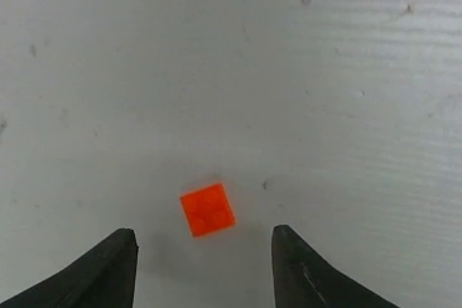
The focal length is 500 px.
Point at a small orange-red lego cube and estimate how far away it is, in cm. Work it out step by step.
Pixel: (208, 212)
Edges: (186, 217), (229, 203)
Size in pixels = sqrt((229 - 186)**2 + (217 - 203)**2) = 45 px
True size ~ 1.7 cm
Depth = focal length * true size / size in pixels = 500 * 1.7 / 45 = 18.9 cm
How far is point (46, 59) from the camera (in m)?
0.191
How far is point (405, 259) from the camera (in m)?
0.164
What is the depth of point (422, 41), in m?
0.157
